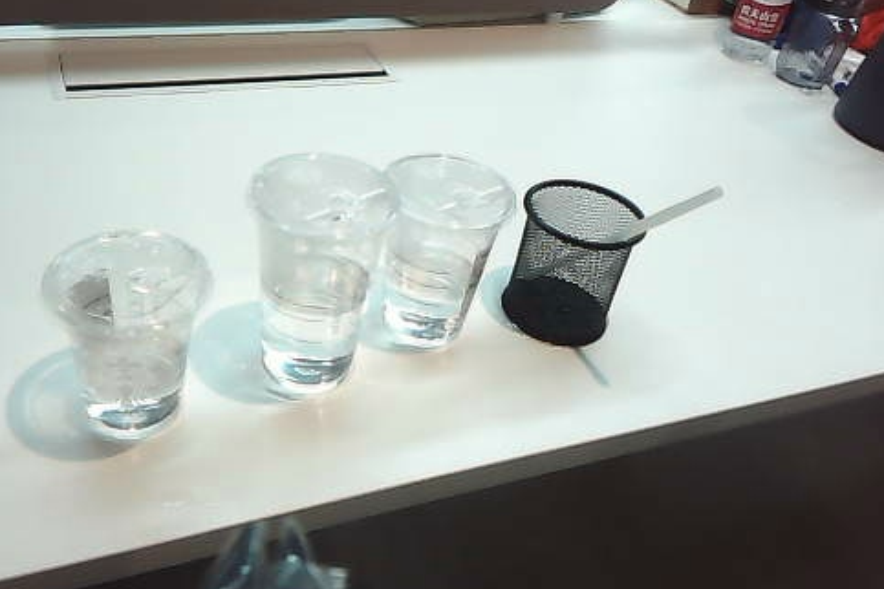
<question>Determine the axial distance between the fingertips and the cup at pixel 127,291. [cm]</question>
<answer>Around 35.7 centimeters to go.</answer>
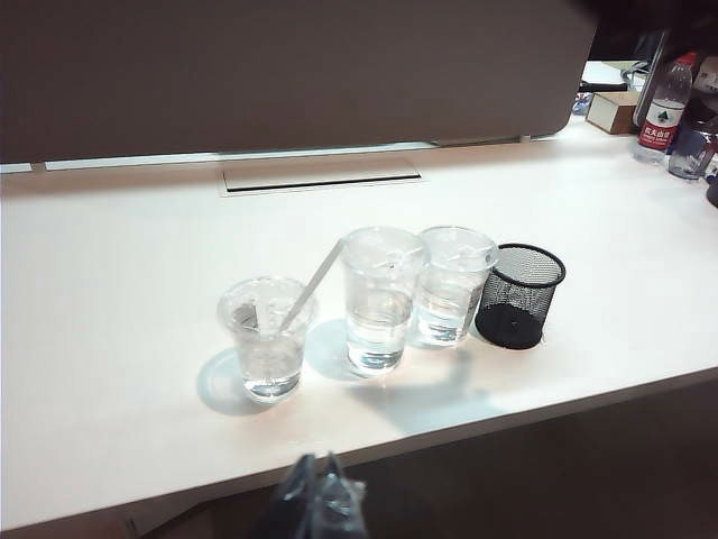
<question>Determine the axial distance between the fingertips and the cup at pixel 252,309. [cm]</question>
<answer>Around 36.2 centimeters to go.</answer>
